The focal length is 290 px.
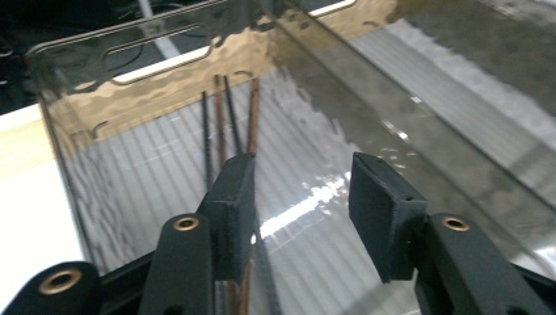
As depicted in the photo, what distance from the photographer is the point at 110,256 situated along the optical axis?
0.130 meters

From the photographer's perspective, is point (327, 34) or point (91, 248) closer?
point (91, 248)

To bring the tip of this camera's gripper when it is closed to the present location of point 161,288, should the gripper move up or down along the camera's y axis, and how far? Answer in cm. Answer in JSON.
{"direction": "down", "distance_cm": 1.7}

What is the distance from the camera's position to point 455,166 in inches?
6.41

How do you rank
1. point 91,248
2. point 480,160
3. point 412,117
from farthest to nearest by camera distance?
point 412,117
point 480,160
point 91,248

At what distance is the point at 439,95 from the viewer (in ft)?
0.914

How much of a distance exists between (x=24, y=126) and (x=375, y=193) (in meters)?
0.284

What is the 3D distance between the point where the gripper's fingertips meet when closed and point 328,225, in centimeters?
9.7

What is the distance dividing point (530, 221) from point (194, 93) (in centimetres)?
24.9

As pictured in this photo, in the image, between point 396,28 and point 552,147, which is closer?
point 552,147

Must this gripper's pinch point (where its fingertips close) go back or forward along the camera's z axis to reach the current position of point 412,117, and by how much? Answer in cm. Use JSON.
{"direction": "forward", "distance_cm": 6.0}

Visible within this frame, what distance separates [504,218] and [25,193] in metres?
0.306

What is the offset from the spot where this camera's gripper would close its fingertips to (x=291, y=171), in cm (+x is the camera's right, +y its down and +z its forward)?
(0.1, 0.3, 10.7)

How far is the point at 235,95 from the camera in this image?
10.30 inches

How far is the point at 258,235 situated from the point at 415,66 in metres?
0.243

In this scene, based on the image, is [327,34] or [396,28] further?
[396,28]

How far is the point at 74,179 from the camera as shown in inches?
5.23

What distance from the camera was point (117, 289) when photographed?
2.48 inches

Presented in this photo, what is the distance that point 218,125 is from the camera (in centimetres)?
24.2

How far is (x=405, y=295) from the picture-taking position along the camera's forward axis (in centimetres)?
17.6

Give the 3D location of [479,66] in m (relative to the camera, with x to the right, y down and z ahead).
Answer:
(0.194, -0.088, 0.272)

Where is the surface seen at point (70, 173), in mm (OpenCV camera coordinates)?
(-97, 8, 131)

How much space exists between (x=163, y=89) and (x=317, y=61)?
13.6 cm

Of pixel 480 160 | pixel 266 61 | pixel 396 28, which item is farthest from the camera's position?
pixel 396 28

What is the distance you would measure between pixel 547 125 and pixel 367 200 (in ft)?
0.866

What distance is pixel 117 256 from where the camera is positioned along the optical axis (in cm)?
14.0

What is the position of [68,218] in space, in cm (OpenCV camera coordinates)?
(-14.3, 4.2, 19.3)
